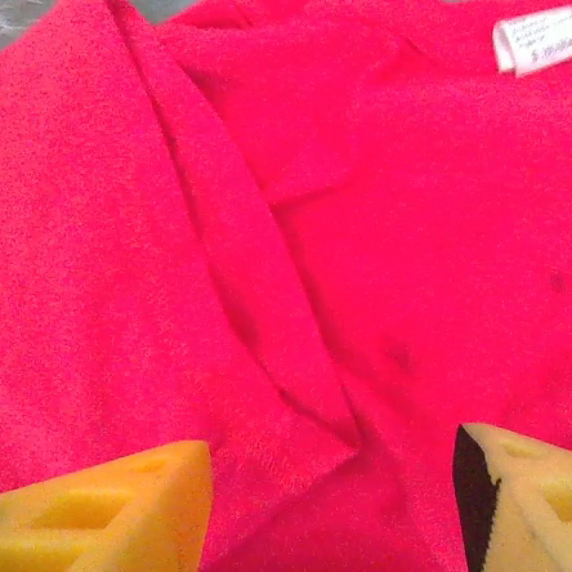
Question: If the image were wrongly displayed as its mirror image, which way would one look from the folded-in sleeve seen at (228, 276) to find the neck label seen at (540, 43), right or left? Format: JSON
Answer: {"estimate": "left"}

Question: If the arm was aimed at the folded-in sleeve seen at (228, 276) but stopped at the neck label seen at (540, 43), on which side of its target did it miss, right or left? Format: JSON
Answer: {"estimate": "right"}

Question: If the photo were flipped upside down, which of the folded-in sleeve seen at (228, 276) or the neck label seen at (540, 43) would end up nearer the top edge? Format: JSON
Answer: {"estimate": "the folded-in sleeve"}

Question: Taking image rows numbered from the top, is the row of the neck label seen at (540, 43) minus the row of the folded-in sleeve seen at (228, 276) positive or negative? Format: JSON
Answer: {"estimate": "negative"}

